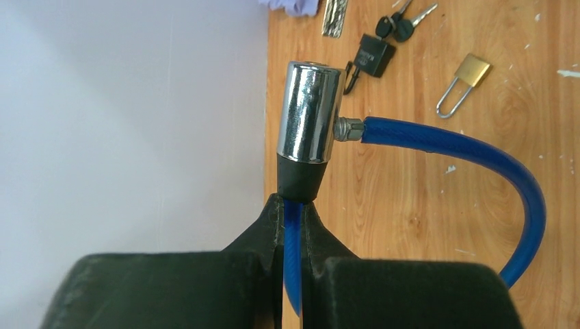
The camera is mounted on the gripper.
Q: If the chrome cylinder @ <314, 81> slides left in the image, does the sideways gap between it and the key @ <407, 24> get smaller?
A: no
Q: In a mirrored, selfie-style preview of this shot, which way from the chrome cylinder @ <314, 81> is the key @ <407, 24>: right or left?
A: left
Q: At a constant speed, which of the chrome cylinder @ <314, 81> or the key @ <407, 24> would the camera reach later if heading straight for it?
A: the key
